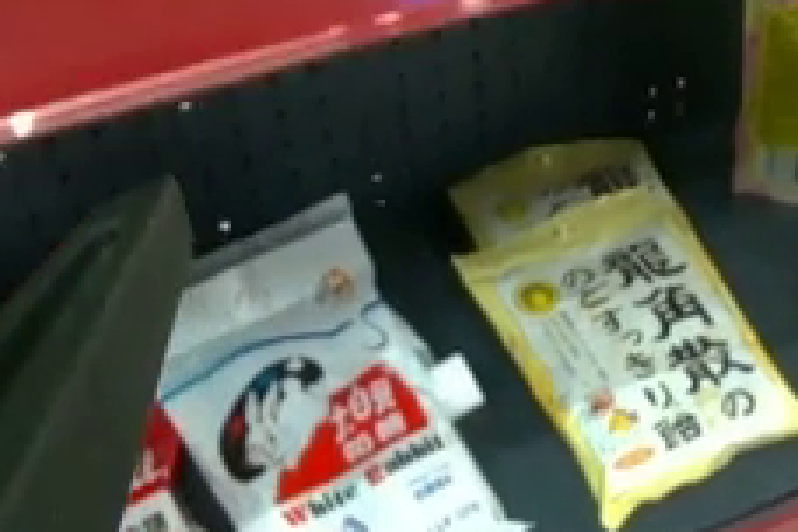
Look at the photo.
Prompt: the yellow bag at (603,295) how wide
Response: 12.9cm.

